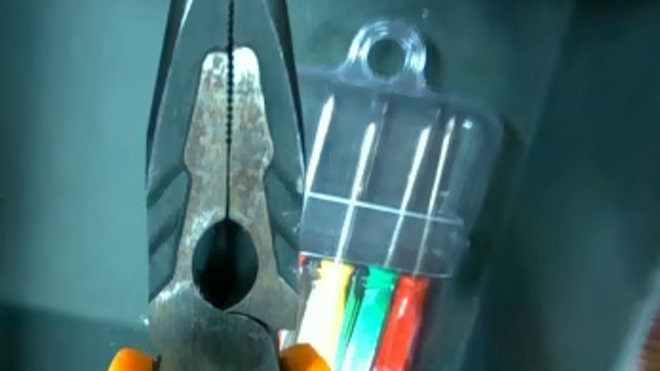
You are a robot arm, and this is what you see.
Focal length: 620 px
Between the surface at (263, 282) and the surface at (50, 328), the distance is 6 in.
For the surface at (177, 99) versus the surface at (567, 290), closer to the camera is the surface at (177, 99).
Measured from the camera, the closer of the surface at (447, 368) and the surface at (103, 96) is the surface at (103, 96).
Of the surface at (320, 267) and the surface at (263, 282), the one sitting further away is the surface at (320, 267).
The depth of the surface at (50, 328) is 8 in.
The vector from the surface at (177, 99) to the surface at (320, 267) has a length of 5 in.
